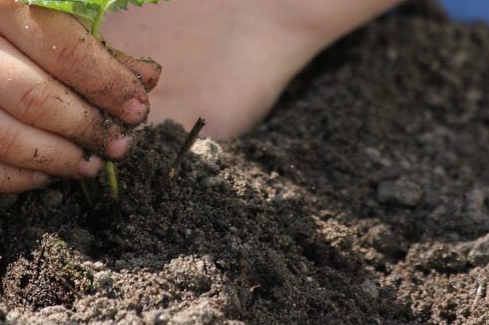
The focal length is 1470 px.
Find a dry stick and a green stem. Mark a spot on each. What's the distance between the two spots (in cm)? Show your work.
Dry stick: pixel (185, 147), depth ≈ 50.9 cm
Green stem: pixel (109, 164), depth ≈ 49.5 cm
Difference in the image plane ≈ 2.6 cm
Depth difference = 50.9 − 49.5 = 1.4 cm
Straight-line distance = √(difference in the image plane² + depth difference²) = √(2.6² + 1.4²) = 3.0 cm
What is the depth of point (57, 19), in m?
0.476
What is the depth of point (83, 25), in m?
0.484
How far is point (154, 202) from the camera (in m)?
0.507
